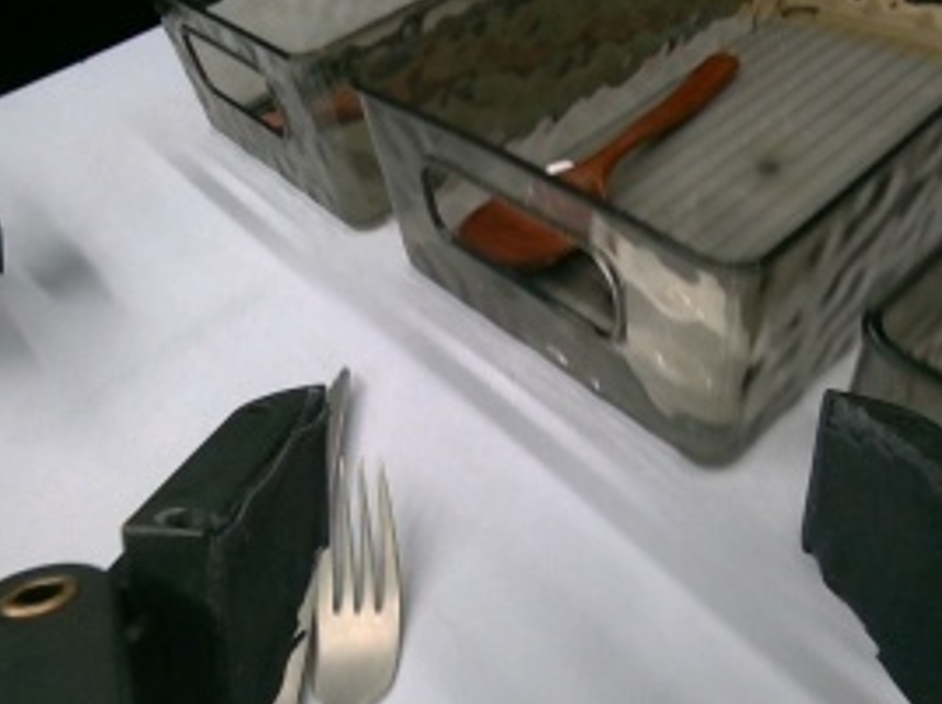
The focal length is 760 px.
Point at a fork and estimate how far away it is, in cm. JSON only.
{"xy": [355, 621], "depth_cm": 20.0}
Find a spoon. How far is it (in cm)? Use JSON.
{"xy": [502, 232], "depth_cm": 27.0}
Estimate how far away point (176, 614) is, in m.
0.068
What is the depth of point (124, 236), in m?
0.342
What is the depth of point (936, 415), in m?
0.135
